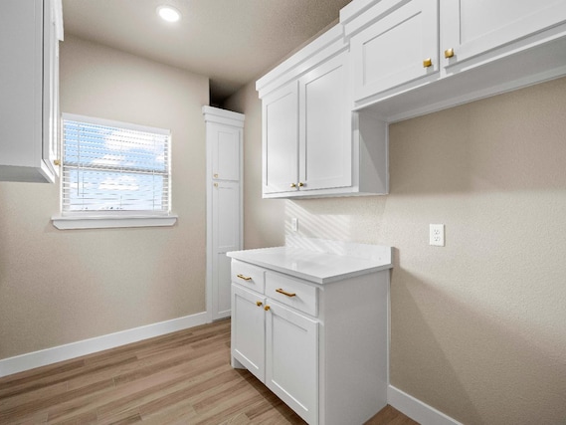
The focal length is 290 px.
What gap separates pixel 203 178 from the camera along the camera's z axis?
3293mm

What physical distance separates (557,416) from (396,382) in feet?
2.64

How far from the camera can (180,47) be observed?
2710mm

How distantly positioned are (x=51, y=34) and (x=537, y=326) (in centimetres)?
249

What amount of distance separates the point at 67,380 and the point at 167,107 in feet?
8.52

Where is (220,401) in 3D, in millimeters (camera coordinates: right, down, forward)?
(-430, 1293, 1964)

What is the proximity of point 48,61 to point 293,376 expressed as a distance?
193 cm

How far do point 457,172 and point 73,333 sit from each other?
3.26 m

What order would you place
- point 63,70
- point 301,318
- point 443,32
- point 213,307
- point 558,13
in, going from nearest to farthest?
1. point 558,13
2. point 443,32
3. point 301,318
4. point 63,70
5. point 213,307

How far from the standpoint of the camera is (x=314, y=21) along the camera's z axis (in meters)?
2.36

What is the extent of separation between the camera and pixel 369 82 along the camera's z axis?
158 centimetres

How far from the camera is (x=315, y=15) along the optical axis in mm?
2285

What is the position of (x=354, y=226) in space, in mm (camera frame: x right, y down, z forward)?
(531, 104, 2148)

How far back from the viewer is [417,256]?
179 cm

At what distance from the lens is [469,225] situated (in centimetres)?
156

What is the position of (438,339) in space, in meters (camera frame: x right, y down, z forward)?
(0.91, 0.75, 1.70)

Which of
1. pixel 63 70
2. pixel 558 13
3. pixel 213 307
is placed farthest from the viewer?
pixel 213 307

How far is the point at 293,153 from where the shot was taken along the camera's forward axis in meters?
2.16

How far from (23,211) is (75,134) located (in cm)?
77

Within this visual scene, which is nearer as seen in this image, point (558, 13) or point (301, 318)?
point (558, 13)

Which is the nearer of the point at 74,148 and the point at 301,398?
the point at 301,398

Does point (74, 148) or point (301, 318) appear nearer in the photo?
point (301, 318)

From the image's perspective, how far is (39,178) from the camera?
4.61 feet
